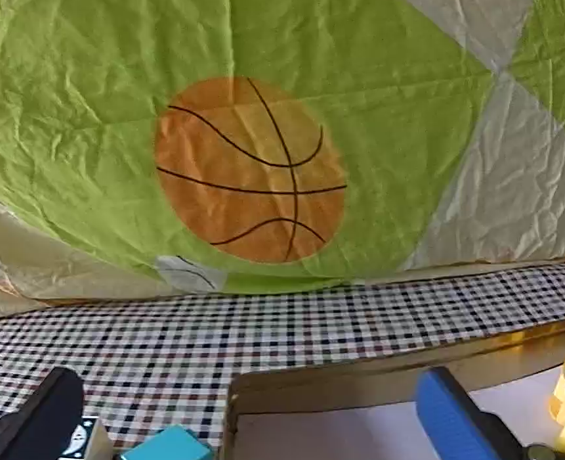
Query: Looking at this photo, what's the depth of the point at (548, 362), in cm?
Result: 23.7 centimetres.
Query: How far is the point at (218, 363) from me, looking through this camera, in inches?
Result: 11.8 inches.
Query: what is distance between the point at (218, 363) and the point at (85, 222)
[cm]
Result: 17.2 centimetres.
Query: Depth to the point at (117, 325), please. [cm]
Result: 35.1 centimetres.
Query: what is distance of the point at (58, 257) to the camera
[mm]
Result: 355 millimetres.
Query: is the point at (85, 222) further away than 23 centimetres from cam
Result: Yes.
